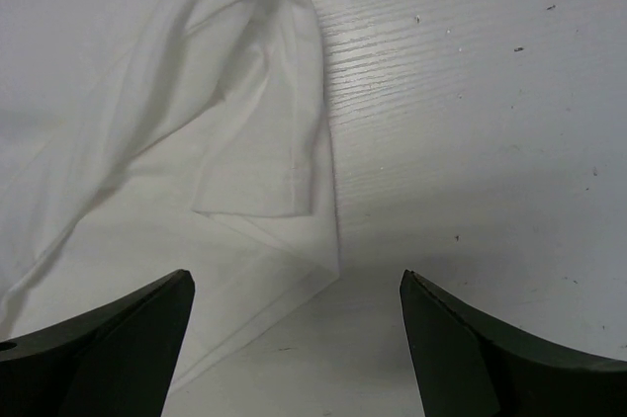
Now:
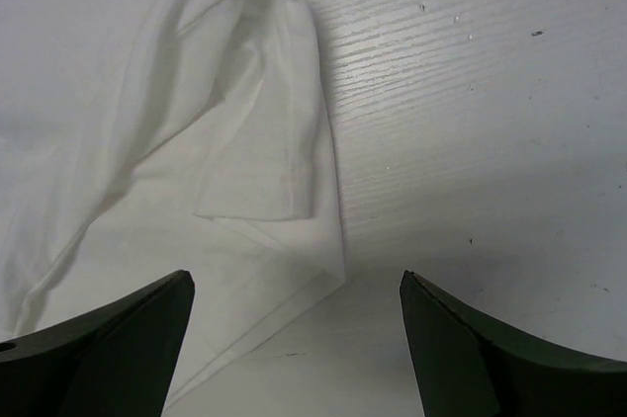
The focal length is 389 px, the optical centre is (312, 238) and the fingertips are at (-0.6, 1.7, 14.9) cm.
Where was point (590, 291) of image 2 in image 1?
[562, 283]
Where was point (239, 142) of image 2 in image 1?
[241, 140]
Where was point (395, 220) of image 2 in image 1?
[387, 218]
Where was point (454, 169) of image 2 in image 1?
[443, 171]
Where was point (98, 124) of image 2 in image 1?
[94, 118]
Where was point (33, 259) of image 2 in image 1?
[15, 256]
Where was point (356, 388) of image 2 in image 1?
[346, 381]
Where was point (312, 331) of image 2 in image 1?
[304, 326]
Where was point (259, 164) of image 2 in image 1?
[261, 162]
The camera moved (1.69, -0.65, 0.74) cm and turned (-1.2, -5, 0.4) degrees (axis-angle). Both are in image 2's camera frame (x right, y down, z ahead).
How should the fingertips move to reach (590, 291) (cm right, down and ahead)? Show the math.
Same point in image 1: (562, 283)
Lens distortion: small
Without the rotation = (562, 283) rotated by (1.2, 5, -0.4) degrees = (613, 275)
Disparity in x = 613 - 590 = 23 px
Pixels from centre = 613 - 312 = 301 px
Depth = (focal length × move right - pixels from centre × move ahead) / disparity = (389 × 1.69 - 301 × 0.74) / 23 = (657.41 - 222.74) / 23 = 434.67 / 23 = 18.9 cm
Right of the camera ≈ 13.7 cm
Down from the camera ≈ 2.6 cm
From the fingertips = (right, down, depth) - fingertips = (13.7, 2.6, 18.9) - (-0.6, 1.7, 14.9) = (14.3, 0.9, 4.0) cm
Would closing now pinch that exact spot? no
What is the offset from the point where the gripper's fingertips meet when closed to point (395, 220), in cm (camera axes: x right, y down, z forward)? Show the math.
Same point in image 1: (387, 218)
Lens distortion: small
Without the rotation = (387, 218) rotated by (1.2, 5, -0.4) degrees = (423, 209)
Disparity in x = 423 - 395 = 28 px
Pixels from centre = 423 - 312 = 111 px
Depth = (focal length × move right - pixels from centre × move ahead) / disparity = (389 × 1.69 - 111 × 0.74) / 28 = (657.41 - 82.14) / 28 = 575.27 / 28 = 20.5 cm
Right of the camera = (x - centre x) × depth / focal length = (395 - 312) × 20.5 / 389 = 4.4 cm
Down from the camera = (y - centre y) × depth / focal length = (220 - 238) × 20.5 / 389 = -0.9 cm
From the fingertips = (right, down, depth) - fingertips = (4.4, -0.9, 20.5) - (-0.6, 1.7, 14.9) = (5.0, -2.6, 5.6) cm
Would closing now pinch that exact spot? no
